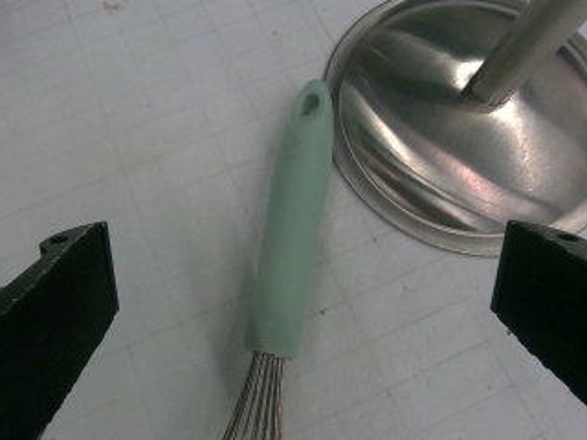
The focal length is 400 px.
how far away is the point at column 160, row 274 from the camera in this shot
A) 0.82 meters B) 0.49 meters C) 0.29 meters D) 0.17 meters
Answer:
D
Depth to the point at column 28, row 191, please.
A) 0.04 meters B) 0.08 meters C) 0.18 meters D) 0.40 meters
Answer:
C
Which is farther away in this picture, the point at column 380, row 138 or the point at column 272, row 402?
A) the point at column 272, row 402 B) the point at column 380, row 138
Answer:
B
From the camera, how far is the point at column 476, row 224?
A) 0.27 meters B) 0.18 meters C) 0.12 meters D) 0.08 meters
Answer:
B
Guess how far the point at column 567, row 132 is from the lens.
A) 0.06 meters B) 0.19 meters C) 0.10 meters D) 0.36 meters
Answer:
B
